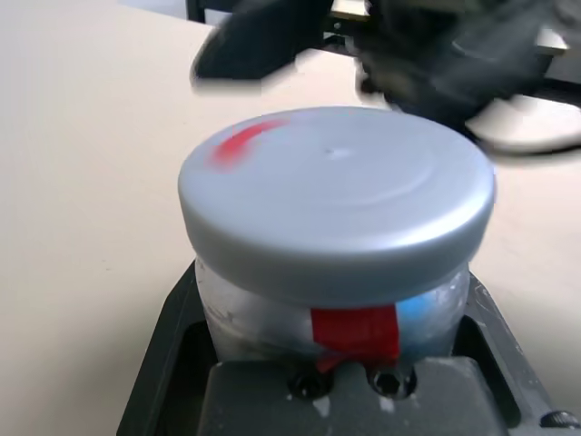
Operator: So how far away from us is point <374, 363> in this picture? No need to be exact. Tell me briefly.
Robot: The camera is separated from point <374, 363> by 0.06 m.
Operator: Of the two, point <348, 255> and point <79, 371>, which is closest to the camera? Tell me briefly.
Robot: From the camera's viewpoint, the closer of point <348, 255> and point <79, 371> is point <348, 255>.
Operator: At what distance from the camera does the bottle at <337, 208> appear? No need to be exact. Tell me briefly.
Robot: From where the picture was taken, the bottle at <337, 208> is about 0.06 m away.
